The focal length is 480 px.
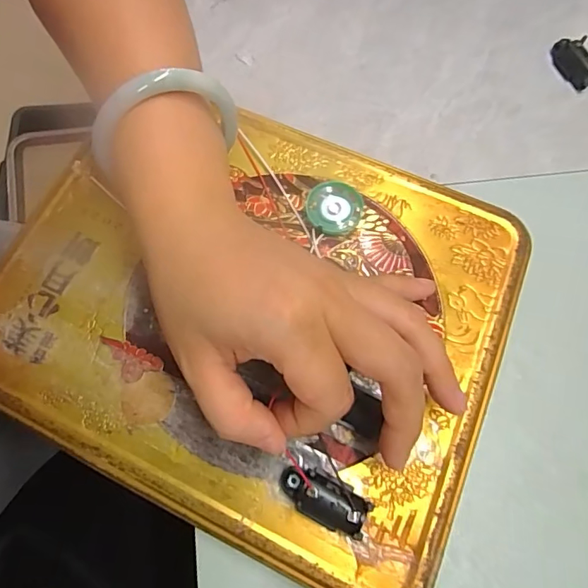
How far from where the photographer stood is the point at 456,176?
0.27m

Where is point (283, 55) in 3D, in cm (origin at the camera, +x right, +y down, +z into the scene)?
(-0.7, -15.0, 29.4)

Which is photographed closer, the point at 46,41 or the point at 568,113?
the point at 568,113

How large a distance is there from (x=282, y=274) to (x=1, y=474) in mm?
280

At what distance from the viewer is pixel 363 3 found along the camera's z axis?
1.027 ft

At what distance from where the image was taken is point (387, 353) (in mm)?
168

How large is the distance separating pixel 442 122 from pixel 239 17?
14.8 centimetres

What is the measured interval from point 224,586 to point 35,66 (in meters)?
1.70

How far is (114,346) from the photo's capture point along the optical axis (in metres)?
0.22

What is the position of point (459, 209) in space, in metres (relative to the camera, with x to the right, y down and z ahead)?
(0.083, -0.044, 0.250)

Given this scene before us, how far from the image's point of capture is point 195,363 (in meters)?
0.18

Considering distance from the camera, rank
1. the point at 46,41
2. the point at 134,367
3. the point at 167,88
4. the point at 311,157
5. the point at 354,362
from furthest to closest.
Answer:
the point at 46,41, the point at 311,157, the point at 134,367, the point at 167,88, the point at 354,362

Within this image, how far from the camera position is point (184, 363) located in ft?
0.60

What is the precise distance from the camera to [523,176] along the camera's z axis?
27.5cm

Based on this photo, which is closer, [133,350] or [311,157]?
[133,350]

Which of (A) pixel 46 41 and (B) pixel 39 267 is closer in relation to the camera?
(B) pixel 39 267

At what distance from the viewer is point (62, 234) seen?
239 millimetres

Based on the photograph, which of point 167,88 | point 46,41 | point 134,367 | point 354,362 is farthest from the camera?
point 46,41

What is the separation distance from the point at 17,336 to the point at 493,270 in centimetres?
23.0

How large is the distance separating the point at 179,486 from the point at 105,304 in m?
0.09

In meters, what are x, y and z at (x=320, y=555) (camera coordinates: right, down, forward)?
(0.010, 0.102, 0.196)

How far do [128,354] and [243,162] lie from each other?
11.5 centimetres

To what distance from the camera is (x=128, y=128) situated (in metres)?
0.19
